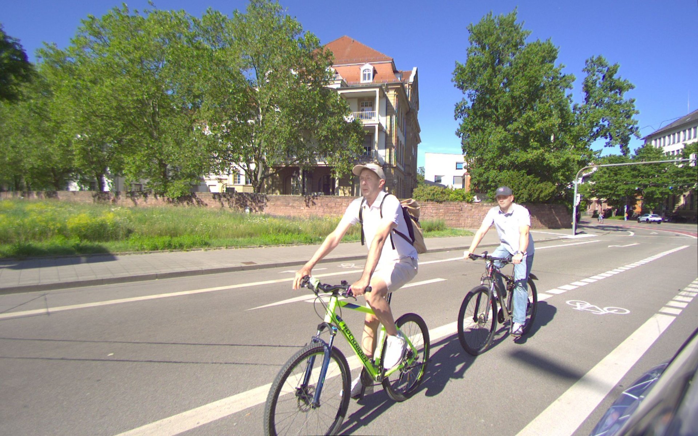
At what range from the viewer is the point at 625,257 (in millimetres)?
13377

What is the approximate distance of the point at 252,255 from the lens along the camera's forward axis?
10829 mm

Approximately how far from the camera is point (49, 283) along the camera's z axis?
6.83 m

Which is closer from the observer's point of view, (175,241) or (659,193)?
(175,241)

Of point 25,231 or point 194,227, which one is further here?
point 194,227

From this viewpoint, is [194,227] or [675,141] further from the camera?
[675,141]

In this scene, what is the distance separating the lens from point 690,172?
58214mm

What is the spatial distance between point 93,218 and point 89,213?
0.60 m

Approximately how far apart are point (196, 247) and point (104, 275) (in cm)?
405

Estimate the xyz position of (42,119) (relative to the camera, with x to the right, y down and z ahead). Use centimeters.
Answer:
(-2897, -872, 3466)

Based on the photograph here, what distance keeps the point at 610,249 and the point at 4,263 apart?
21.2 m

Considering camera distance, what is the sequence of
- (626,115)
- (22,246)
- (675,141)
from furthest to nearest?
(675,141) → (626,115) → (22,246)

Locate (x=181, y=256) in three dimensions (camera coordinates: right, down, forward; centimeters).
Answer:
(-456, 114, 1009)

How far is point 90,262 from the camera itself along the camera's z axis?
876 cm

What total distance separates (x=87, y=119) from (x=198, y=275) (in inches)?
1216

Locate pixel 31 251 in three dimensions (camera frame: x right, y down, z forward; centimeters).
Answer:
(-786, 92, 905)

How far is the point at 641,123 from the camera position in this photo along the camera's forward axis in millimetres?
28915

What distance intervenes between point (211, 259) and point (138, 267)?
185 cm

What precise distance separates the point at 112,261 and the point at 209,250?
2812mm

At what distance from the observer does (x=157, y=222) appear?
12412 millimetres

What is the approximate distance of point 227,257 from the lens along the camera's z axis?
10.4 meters

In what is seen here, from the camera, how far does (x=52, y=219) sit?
1199 centimetres

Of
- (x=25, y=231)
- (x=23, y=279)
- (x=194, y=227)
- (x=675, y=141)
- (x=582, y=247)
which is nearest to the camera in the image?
(x=23, y=279)
